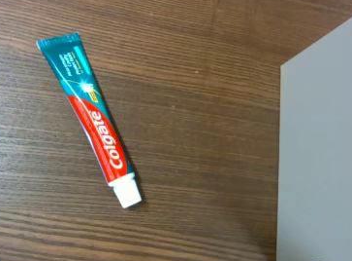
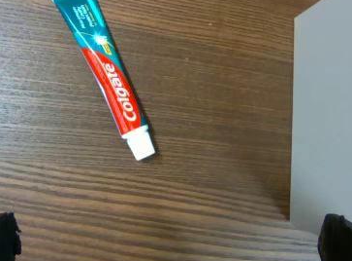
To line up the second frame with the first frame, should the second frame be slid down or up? down
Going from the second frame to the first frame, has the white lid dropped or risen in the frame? dropped
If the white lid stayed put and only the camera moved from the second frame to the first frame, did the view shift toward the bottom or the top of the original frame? the top
